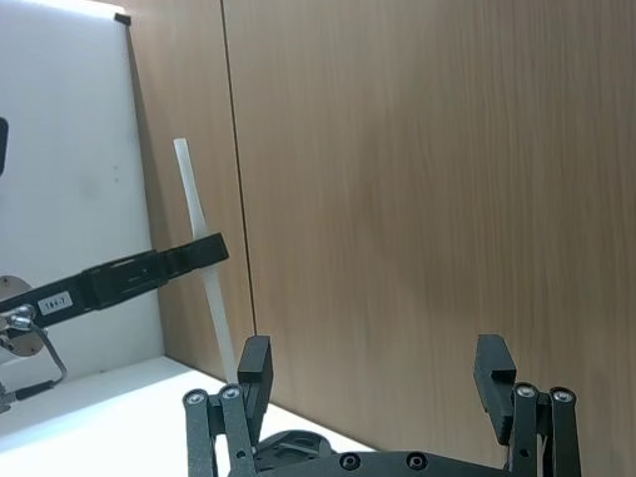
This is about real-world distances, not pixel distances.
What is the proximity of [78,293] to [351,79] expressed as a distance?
34.1cm

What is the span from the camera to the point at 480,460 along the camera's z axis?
0.453 metres

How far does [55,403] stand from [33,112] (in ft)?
1.554

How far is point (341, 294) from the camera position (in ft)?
1.892

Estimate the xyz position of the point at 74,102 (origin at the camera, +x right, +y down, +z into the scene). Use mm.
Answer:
(-418, -235, 868)

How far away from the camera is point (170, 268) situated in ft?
1.002

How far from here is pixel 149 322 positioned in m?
0.974

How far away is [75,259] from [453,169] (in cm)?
71.0

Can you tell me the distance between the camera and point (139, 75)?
2.984 feet

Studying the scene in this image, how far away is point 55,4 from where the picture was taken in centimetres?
84.3

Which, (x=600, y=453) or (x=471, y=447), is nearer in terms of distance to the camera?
(x=600, y=453)

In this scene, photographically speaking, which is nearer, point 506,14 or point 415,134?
point 506,14

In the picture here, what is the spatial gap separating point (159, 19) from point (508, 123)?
0.657 meters

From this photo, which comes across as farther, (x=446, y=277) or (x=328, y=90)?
(x=328, y=90)

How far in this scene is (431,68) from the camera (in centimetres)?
43.9

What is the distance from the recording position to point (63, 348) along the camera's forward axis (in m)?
0.871

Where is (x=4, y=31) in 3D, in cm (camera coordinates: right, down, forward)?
(-49.1, -32.4, 79.7)
